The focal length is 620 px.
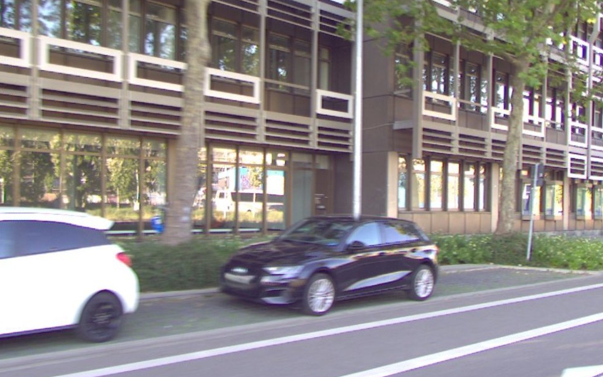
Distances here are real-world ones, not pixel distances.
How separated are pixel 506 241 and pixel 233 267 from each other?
36.9 ft

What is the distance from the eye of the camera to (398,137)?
23.0 meters

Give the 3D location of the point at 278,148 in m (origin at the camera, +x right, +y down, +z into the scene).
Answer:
(-0.87, -1.40, 22.71)

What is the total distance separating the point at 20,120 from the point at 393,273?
10.7 meters

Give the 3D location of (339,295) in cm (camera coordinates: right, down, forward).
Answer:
(57, 157, 956)

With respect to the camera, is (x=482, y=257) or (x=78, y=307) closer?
(x=78, y=307)

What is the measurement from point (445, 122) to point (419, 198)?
9.69ft

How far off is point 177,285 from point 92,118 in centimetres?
834

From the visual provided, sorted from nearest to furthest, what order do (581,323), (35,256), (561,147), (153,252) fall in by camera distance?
(35,256), (581,323), (153,252), (561,147)

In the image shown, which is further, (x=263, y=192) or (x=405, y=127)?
(x=405, y=127)

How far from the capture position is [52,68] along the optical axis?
15.3m

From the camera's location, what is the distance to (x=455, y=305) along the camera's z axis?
1041 cm

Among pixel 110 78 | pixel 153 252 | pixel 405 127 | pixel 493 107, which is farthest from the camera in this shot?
pixel 493 107

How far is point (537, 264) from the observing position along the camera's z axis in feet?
58.8

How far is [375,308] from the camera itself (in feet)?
33.1

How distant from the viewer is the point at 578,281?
47.0ft

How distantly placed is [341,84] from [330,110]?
6.77 feet

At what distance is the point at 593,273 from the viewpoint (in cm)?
1613

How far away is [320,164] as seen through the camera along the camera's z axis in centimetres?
2477

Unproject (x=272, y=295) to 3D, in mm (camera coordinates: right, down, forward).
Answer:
(-428, 1487, 8892)

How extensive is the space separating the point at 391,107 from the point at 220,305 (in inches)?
576

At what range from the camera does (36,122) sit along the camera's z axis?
16.0 m
